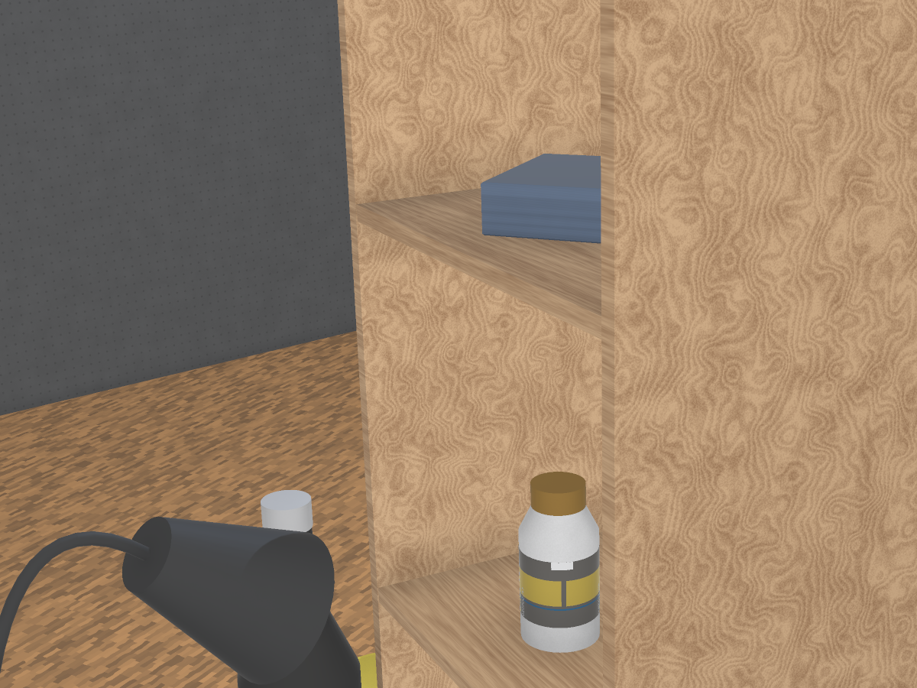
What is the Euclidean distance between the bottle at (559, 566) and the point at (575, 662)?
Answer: Roughly 54 millimeters.
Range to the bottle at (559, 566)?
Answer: Approximately 762 millimeters.
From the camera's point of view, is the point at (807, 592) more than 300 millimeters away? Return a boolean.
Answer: true
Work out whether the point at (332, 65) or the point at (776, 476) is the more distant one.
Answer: The point at (332, 65) is further.
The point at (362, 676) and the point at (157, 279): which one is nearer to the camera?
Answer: The closer one is the point at (362, 676).
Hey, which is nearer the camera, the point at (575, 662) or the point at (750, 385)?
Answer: I'd say the point at (750, 385).
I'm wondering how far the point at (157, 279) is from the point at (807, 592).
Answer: 3468 millimeters
